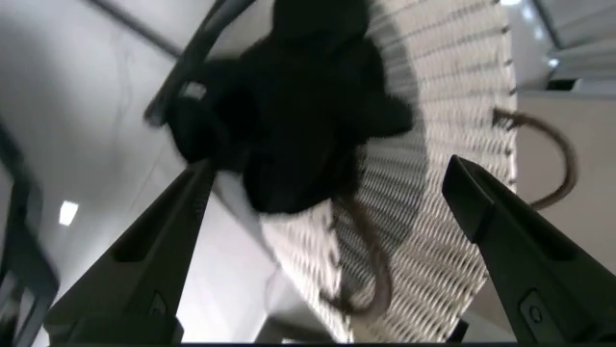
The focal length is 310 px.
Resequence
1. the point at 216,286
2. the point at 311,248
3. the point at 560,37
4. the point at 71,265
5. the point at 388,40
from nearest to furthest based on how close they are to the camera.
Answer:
1. the point at 311,248
2. the point at 388,40
3. the point at 71,265
4. the point at 216,286
5. the point at 560,37

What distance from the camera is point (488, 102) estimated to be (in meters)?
0.402

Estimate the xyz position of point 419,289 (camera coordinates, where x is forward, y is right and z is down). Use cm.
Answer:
(47.1, 17.2, 17.6)

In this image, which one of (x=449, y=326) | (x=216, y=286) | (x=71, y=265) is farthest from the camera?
(x=216, y=286)

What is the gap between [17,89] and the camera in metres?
0.480

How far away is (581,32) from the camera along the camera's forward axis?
1.138m

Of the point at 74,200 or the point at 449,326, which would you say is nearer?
the point at 449,326

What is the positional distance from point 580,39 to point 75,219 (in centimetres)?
167.5

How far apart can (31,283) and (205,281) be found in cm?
30.3

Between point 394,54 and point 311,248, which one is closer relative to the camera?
point 311,248

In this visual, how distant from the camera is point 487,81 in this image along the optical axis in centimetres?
39.2

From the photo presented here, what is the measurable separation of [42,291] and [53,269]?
4.0 centimetres

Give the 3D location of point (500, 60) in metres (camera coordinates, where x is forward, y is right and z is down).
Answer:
(0.368, 0.233, -0.135)

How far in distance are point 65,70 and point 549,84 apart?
5.280 ft

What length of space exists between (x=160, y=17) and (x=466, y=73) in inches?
20.27

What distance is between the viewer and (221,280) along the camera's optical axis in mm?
716

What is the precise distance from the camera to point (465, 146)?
456 mm

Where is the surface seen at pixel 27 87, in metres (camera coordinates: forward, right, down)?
(0.484, -0.436, -0.135)

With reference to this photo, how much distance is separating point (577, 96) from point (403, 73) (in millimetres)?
827

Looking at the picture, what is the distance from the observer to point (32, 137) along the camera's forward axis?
1.637 ft

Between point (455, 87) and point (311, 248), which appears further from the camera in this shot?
point (455, 87)

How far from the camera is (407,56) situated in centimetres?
47.7

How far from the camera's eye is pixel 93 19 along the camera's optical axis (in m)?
0.507
